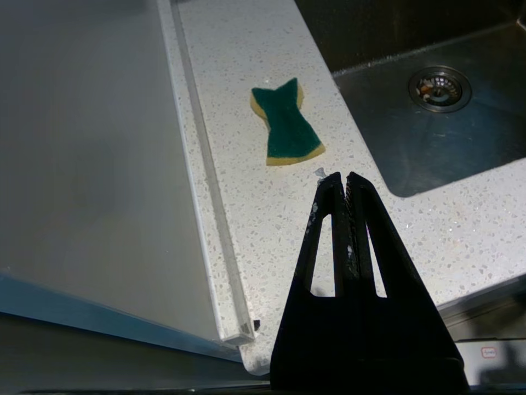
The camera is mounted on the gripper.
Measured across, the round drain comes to 0.12 m.
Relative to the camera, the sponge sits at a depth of 0.35 m.
